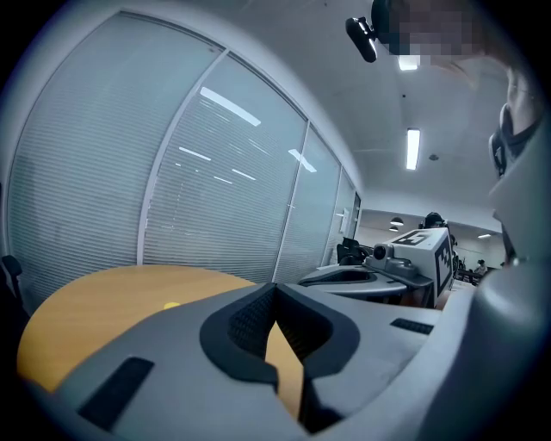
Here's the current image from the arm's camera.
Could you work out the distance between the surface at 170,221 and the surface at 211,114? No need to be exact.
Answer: 707 millimetres.
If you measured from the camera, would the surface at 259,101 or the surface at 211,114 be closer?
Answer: The surface at 211,114.
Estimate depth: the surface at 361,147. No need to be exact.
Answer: 2547 millimetres.
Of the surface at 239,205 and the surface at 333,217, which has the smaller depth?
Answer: The surface at 239,205.
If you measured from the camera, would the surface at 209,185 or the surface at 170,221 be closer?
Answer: The surface at 170,221.
